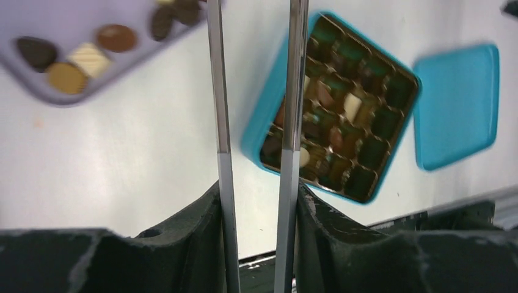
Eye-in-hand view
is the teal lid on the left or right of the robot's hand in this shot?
right
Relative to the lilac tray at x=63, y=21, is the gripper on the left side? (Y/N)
N.
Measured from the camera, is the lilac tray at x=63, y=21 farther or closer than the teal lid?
closer
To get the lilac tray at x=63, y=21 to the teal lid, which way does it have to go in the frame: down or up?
down
